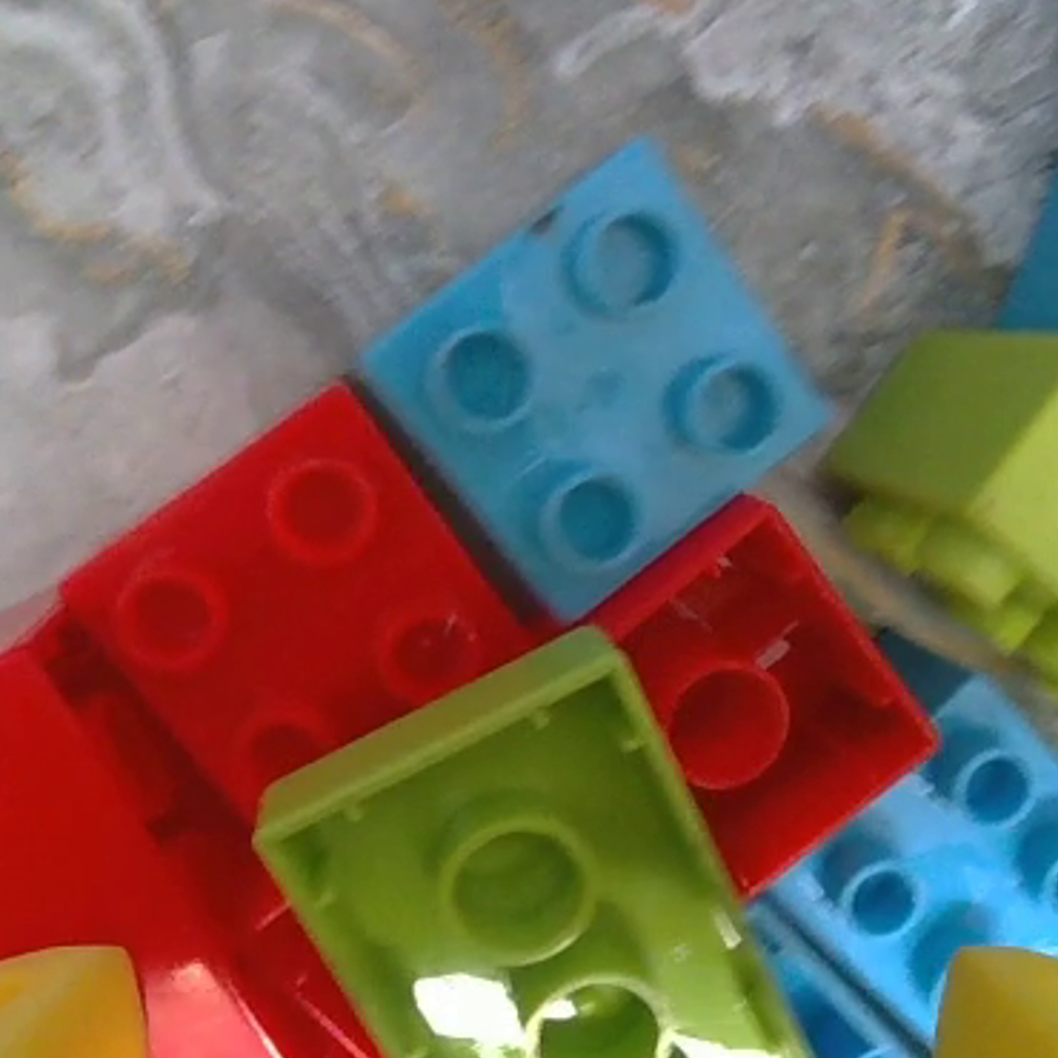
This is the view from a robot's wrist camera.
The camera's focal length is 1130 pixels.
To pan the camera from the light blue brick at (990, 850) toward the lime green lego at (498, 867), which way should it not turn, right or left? right
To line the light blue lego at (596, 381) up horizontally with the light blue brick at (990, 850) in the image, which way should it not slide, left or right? left
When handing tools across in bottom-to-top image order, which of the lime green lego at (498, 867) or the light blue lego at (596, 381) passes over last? the light blue lego
